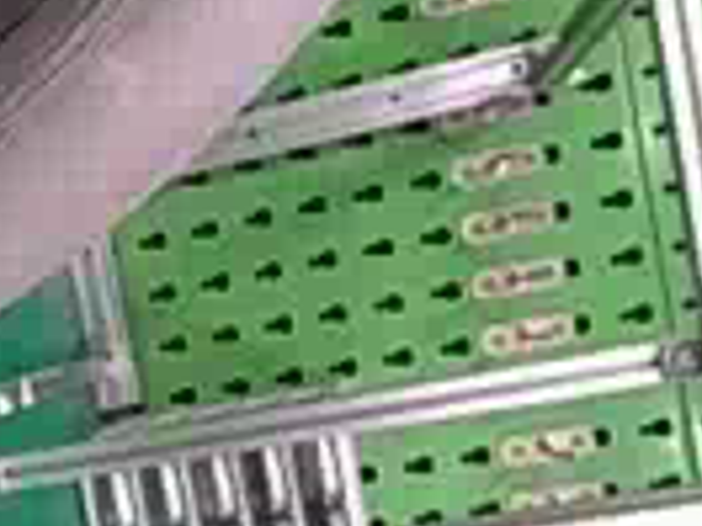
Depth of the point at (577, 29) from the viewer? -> 31.8 inches
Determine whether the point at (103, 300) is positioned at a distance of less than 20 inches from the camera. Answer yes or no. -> no
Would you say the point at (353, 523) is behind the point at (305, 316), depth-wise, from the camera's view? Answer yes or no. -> no
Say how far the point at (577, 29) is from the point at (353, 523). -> 15.5 inches
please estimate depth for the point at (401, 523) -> 42.2 inches
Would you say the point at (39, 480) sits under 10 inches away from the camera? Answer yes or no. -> no
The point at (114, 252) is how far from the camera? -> 42.6 inches
